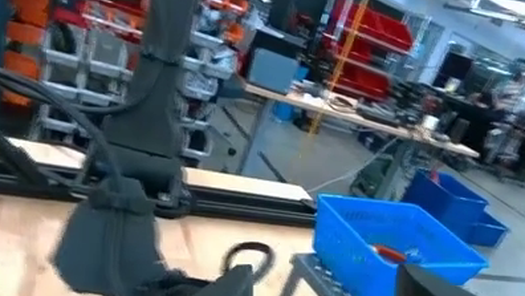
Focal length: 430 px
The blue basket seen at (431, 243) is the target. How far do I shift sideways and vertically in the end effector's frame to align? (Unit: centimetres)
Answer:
Shift 15.6 cm to the right and 15.1 cm down.
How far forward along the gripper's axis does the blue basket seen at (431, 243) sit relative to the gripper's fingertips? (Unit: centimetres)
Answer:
Estimated 34.0 cm.
